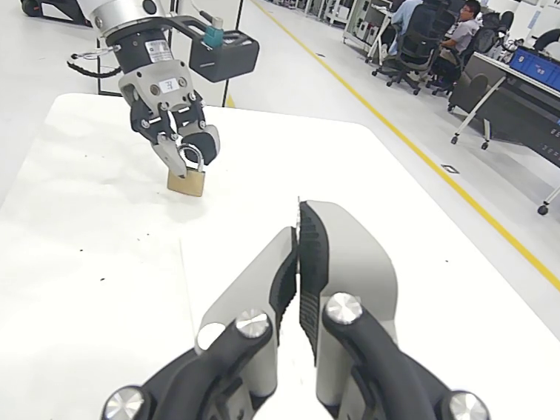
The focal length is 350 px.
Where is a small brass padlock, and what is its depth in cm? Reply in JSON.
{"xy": [193, 181], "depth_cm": 44.4}
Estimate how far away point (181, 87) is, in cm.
40.2
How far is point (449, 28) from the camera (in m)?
4.31
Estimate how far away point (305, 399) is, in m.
0.28
